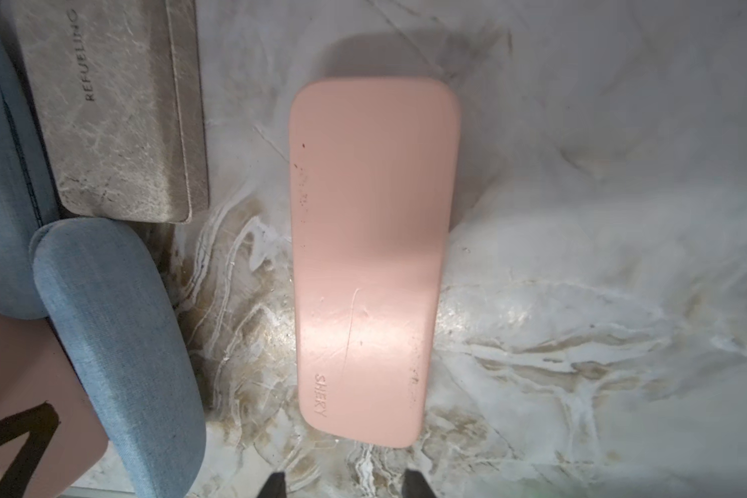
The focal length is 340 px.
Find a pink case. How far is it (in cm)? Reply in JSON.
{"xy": [375, 130], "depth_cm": 13.0}
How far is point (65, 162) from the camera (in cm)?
16.4
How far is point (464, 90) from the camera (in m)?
0.14
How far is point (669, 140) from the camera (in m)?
0.13
